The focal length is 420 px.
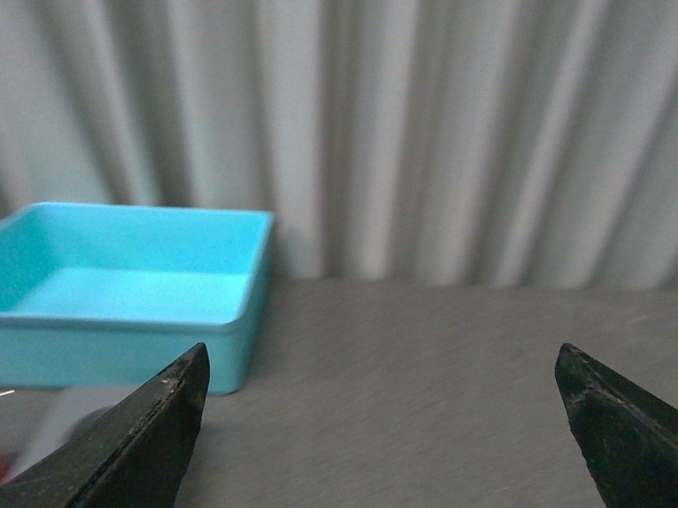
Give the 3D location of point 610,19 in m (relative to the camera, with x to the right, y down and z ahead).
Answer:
(0.311, -0.276, 0.480)

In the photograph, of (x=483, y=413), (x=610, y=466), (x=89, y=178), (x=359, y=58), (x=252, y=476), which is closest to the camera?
(x=610, y=466)

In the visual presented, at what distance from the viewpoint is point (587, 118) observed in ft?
1.81

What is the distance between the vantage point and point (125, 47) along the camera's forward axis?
0.49 m

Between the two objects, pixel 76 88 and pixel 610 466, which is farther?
pixel 76 88

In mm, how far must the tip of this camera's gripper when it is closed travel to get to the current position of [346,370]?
379

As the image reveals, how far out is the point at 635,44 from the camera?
0.50m

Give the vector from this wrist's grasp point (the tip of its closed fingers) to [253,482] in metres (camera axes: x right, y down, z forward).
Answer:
(-0.080, 0.164, 0.249)

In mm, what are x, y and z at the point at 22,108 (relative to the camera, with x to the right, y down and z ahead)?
(-377, -179, 496)

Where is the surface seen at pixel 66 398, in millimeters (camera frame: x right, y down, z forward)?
(-268, 137, 409)

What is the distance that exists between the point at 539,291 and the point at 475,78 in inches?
12.77

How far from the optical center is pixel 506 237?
0.63m

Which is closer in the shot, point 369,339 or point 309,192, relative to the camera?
point 369,339

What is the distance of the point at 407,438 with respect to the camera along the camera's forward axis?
15.54 inches

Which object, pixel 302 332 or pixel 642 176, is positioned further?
pixel 642 176

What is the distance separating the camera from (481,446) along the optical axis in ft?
1.28

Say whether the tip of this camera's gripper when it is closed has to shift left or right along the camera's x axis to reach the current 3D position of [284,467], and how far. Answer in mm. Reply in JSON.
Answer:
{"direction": "left", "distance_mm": 56}

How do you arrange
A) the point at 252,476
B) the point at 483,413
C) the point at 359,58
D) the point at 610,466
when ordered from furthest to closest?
the point at 359,58, the point at 483,413, the point at 252,476, the point at 610,466

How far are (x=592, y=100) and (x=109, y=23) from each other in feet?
1.93

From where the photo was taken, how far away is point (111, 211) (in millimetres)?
568

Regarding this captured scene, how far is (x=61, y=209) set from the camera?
56.6 cm

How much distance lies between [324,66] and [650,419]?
1.614 feet

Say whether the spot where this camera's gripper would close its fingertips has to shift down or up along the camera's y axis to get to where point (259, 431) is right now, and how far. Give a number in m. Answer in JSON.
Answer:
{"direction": "down", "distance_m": 0.138}

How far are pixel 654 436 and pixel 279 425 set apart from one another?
0.37 metres

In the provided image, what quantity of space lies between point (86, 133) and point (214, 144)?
0.533ft

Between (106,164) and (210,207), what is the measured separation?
14.7 cm

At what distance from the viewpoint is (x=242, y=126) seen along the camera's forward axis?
1.791 ft
